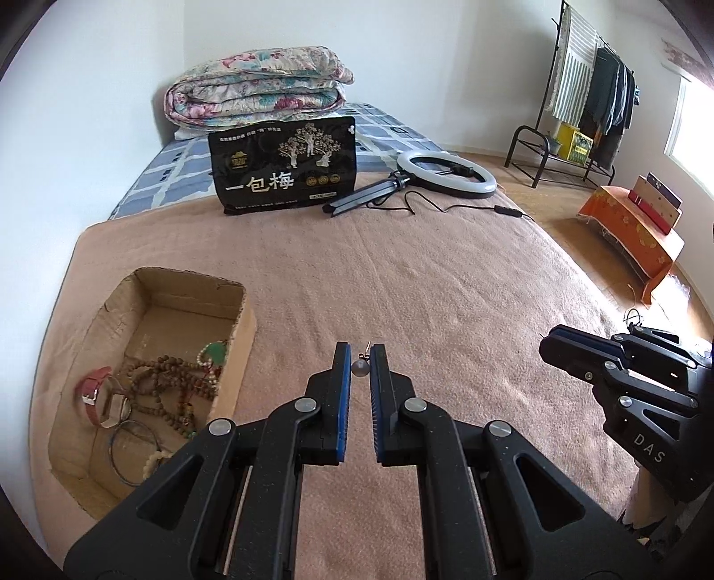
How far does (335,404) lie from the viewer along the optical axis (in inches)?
3.14

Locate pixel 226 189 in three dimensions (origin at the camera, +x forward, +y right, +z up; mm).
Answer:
(389, -212, 147)

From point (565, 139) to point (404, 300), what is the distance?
2.179 m

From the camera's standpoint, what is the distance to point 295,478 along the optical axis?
5.3 cm

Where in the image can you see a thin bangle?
(134, 451)

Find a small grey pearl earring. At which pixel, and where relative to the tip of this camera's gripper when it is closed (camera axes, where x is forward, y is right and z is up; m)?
[359, 367], offset (-0.004, 0.001, -0.006)

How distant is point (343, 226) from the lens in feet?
1.394

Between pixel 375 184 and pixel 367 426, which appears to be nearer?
pixel 367 426

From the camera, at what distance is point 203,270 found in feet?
1.100

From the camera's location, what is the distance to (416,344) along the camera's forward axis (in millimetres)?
288

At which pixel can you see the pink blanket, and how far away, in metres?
(424, 277), 0.360 metres

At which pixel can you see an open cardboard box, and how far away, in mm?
(190,297), 266 mm

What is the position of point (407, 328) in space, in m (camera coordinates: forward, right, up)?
(0.302, 0.054, -0.053)

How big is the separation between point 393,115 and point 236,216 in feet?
4.828

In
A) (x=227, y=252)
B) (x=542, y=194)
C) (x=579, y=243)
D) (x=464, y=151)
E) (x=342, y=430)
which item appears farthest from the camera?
(x=464, y=151)

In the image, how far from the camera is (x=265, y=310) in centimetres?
30.1

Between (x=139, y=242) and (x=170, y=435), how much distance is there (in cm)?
34.4

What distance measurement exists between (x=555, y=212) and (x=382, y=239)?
60.06 inches

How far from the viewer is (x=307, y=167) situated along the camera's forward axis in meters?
0.413

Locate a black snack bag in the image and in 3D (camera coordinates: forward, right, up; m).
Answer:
(286, 174), at (0.406, -0.115, 0.169)

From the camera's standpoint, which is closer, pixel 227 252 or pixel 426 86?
pixel 227 252

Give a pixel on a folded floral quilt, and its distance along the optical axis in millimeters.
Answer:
[259,96], 824 millimeters

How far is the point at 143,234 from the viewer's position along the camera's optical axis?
1.229 ft
